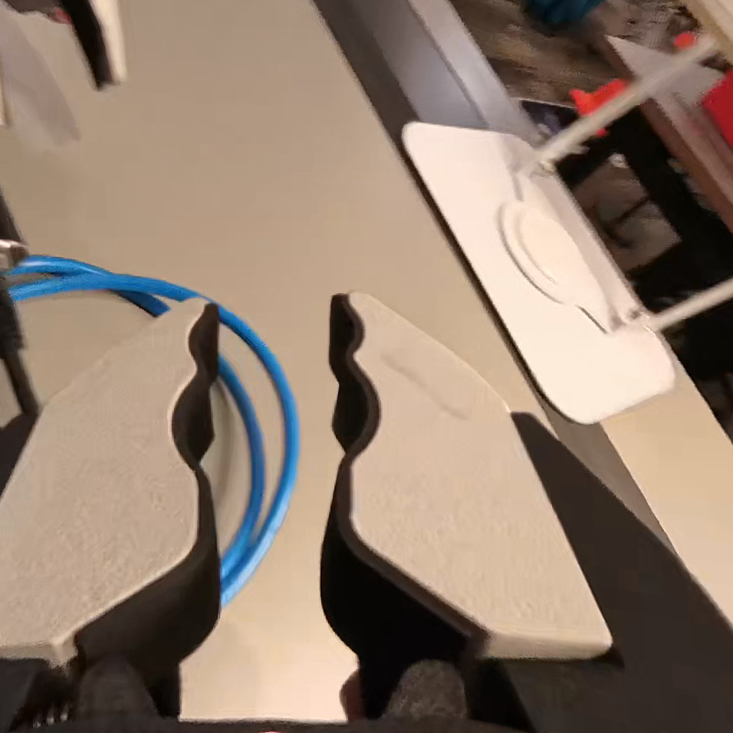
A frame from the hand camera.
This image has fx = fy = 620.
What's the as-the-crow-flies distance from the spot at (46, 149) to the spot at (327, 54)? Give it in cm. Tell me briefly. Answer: Taking depth into account, the spot at (46, 149) and the spot at (327, 54) are 23.4 cm apart.
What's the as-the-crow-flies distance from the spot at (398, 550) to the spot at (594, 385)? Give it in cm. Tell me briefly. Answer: Taking depth into account, the spot at (398, 550) and the spot at (594, 385) are 36.1 cm apart.
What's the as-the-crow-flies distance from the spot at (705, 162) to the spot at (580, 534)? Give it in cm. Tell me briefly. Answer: Taking depth into account, the spot at (705, 162) and the spot at (580, 534) are 161.4 cm apart.
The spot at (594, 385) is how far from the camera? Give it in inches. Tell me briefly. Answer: The camera sees the spot at (594, 385) at a depth of 16.1 in.
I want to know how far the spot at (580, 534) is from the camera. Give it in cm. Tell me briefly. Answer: The spot at (580, 534) has a depth from the camera of 8.0 cm.
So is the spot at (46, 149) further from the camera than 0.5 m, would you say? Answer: Nope.
